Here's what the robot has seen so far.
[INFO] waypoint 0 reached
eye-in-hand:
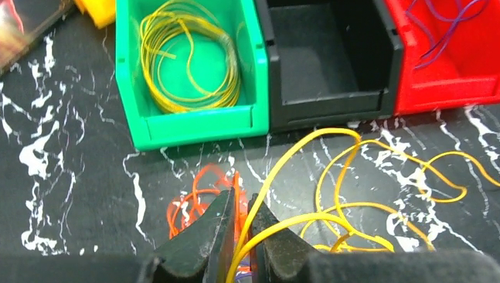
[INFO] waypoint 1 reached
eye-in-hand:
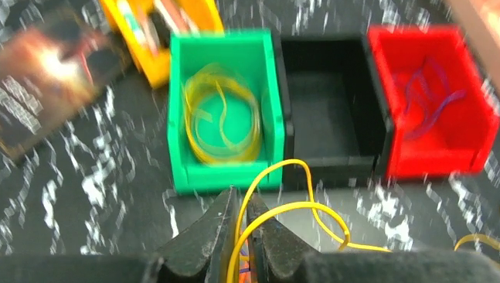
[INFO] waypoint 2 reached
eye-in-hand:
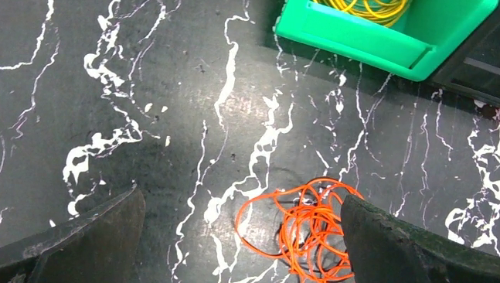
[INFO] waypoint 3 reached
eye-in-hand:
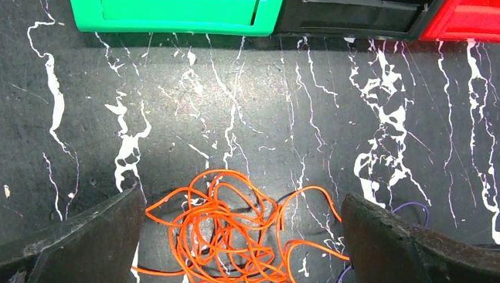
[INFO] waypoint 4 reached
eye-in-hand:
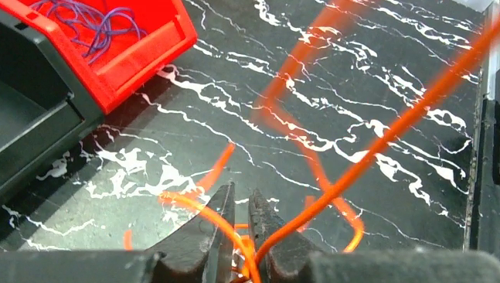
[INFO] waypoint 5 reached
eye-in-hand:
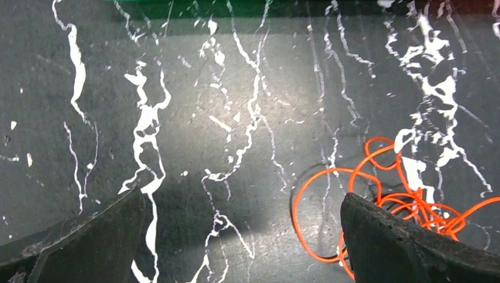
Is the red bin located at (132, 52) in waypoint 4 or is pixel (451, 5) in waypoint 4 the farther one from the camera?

pixel (451, 5) in waypoint 4

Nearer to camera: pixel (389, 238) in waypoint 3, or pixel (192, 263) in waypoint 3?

pixel (389, 238) in waypoint 3

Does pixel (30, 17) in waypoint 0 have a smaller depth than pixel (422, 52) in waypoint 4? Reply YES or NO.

YES

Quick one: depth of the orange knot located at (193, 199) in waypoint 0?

approx. 30.4 centimeters

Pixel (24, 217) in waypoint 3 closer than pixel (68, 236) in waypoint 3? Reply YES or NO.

NO

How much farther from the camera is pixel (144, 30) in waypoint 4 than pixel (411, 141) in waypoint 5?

7.8 centimeters

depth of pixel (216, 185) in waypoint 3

approx. 24.3 centimeters

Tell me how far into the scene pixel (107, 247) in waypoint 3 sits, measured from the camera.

approx. 10.8 centimeters

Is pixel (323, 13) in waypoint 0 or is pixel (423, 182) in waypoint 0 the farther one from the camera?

pixel (323, 13) in waypoint 0

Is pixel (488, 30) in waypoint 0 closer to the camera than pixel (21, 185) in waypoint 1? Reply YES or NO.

YES

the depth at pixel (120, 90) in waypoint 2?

approx. 24.4 centimeters

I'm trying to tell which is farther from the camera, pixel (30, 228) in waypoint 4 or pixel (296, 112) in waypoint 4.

pixel (296, 112) in waypoint 4

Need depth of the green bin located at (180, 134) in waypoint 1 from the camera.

approx. 35.9 centimeters

